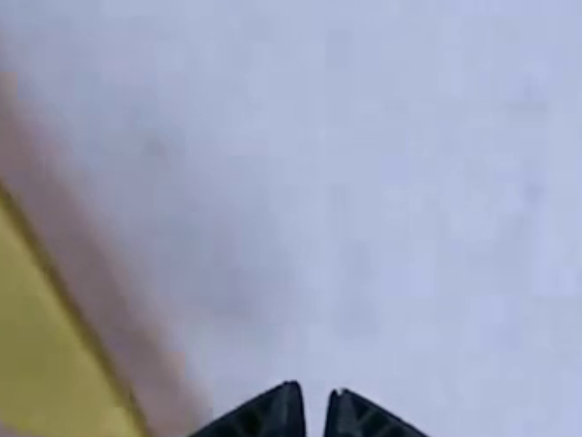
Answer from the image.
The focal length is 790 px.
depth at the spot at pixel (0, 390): 0.143 m
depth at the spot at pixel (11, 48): 0.135 m
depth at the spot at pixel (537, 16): 0.126 m
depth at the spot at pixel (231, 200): 0.138 m
